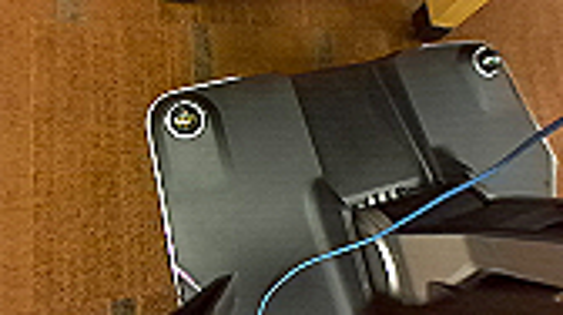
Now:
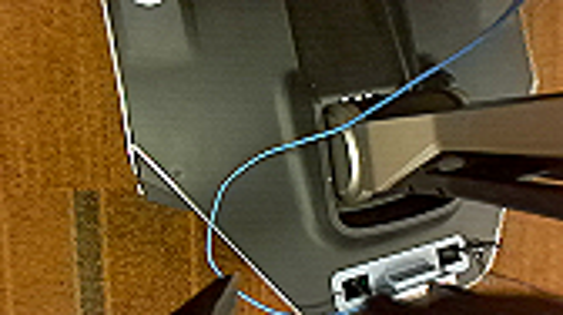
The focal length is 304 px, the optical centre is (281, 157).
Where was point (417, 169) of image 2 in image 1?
[456, 283]
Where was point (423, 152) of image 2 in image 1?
[460, 269]
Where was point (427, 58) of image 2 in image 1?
[441, 151]
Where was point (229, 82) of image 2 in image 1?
[262, 196]
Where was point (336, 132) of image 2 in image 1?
[369, 242]
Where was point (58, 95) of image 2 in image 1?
[102, 207]
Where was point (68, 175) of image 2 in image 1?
[107, 285]
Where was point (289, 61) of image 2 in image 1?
[314, 170]
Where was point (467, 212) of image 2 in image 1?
hidden
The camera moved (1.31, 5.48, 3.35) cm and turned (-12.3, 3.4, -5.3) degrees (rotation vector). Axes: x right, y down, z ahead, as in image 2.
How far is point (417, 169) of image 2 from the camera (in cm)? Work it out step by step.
Match in image 1: (456, 283)
Lens distortion: small
With the camera's turn undone = (456, 283) rotated by (12.3, -3.4, 5.3) degrees = (414, 222)
Shift in y = 222 - 169 = 53 px
Pixels from centre = 222 - 157 = 65 px
Depth = (focal length * move down - pixels from centre * move ahead) / shift = (304 * 5.48 - 65 * 3.35) / 53 = (1665.92 - 217.75) / 53 = 1448.17 / 53 = 27.3 cm
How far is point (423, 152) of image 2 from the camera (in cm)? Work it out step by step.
Match in image 1: (460, 269)
Lens distortion: small
With the camera's turn undone = (460, 269) rotated by (12.3, -3.4, 5.3) degrees = (420, 211)
Shift in y = 211 - 152 = 59 px
Pixels from centre = 211 - 157 = 54 px
Depth = (focal length * move down - pixels from centre * move ahead) / shift = (304 * 5.48 - 54 * 3.35) / 59 = (1665.92 - 180.9) / 59 = 1485.02 / 59 = 25.2 cm
